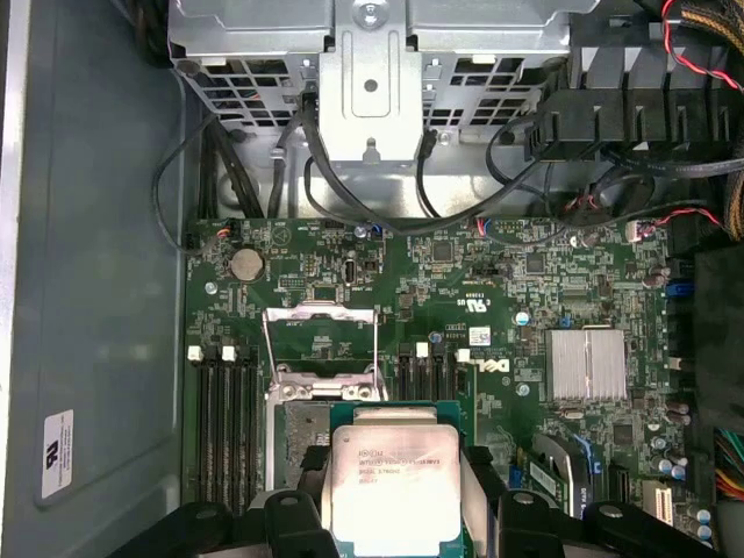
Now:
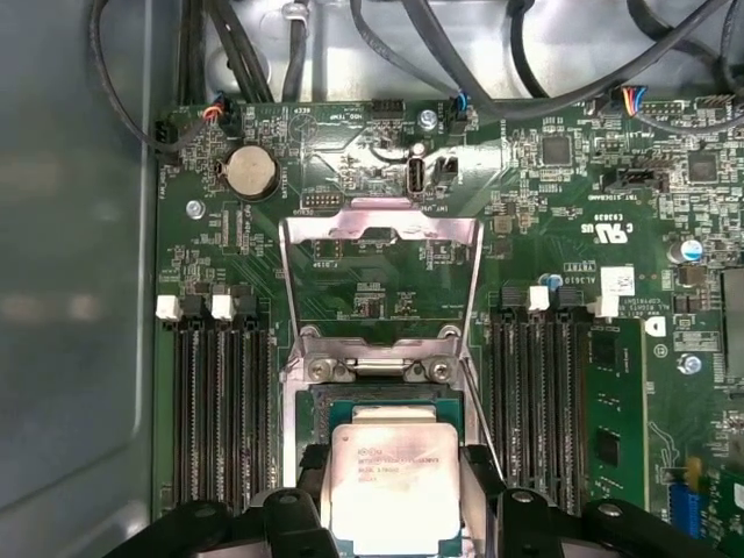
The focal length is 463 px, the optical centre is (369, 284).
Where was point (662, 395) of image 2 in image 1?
[505, 409]
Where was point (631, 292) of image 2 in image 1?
[488, 343]
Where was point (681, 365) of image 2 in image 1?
[518, 390]
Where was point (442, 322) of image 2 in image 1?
[367, 362]
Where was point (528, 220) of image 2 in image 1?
[423, 296]
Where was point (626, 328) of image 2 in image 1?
[469, 370]
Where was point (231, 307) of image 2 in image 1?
[234, 353]
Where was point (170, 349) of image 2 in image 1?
[195, 378]
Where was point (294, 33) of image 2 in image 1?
[276, 167]
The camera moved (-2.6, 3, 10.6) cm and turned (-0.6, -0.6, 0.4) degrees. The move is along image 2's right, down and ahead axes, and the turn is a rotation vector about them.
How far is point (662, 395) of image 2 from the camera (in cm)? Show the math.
Match in image 1: (505, 409)
Lens distortion: small
With the camera's turn undone = (505, 409) rotated by (0.6, 0.6, -0.4) degrees = (511, 403)
Disparity in x = 511 - 662 = -151 px
Pixels from centre = 511 - 369 = 142 px
Depth = (focal length × move right - pixels from centre × move ahead) / disparity = (463 × (-2.6) - 142 × 10.6) / (-151) = (-1203.8 - 1505.2) / (-151) = -2709 / (-151) = 17.9 cm
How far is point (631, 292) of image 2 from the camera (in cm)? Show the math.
Match in image 1: (488, 343)
Lens distortion: small
With the camera's turn undone = (488, 343) rotated by (0.6, 0.6, -0.4) degrees = (493, 337)
Disparity in x = 493 - 631 = -138 px
Pixels from centre = 493 - 369 = 124 px
Depth = (focal length × move right - pixels from centre × move ahead) / disparity = (463 × (-2.6) - 124 × 10.6) / (-138) = (-1203.8 - 1314.4) / (-138) = -2518.2 / (-138) = 18.2 cm
